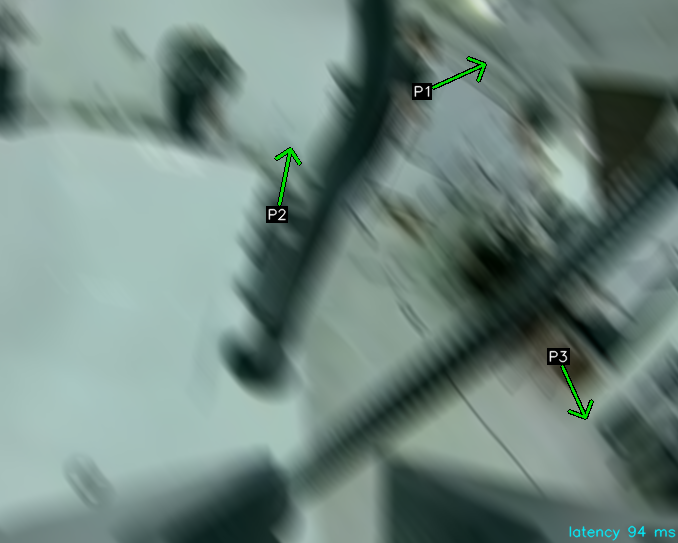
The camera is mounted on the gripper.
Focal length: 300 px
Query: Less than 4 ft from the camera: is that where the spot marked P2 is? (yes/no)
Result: No
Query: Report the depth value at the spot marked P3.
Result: 5.0 ft
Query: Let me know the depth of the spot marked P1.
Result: 10.9 ft
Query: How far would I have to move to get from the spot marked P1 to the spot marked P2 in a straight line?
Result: 9.0 ft
